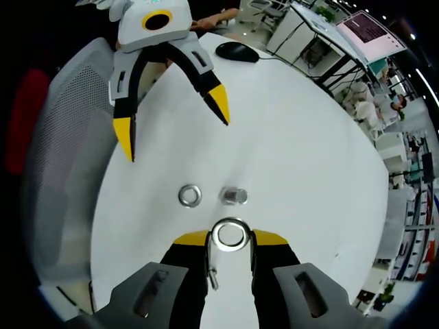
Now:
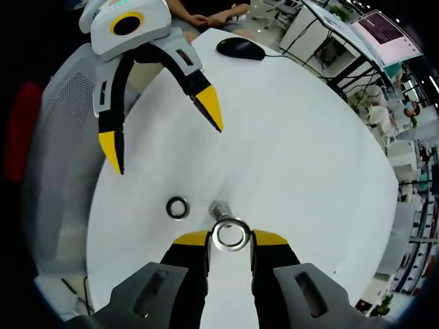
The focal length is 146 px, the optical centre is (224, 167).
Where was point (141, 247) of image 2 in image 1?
[151, 241]
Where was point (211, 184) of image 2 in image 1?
[219, 173]
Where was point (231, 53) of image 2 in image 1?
[229, 56]
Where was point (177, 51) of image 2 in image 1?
[192, 52]
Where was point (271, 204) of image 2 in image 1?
[274, 189]
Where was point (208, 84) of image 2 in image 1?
[219, 83]
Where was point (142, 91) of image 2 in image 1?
[148, 90]
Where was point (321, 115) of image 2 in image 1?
[311, 111]
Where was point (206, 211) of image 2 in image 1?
[216, 198]
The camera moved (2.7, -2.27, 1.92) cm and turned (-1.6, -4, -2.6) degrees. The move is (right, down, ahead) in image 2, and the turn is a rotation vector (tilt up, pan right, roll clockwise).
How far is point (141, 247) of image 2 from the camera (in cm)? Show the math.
In image 1: (151, 241)
Lens distortion: too large to triangulate
Estimated depth ≈ 18.3 cm
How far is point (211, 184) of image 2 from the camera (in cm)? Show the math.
In image 1: (219, 173)
Lens distortion: small
Corrected for the turn = (219, 173) rotated by (1.6, 4, 2.6) degrees = (229, 169)
Parallax in x = 229 − 211 = 18 px
Pixels from centre = 229 − 224 = 5 px
Depth = (focal length × move right − pixels from centre × move ahead) / parallax = (146 × 2.7 − 5 × 1.92) / 18 = (394.2 − 9.6) / 18 = 384.6 / 18 = 21.4 cm
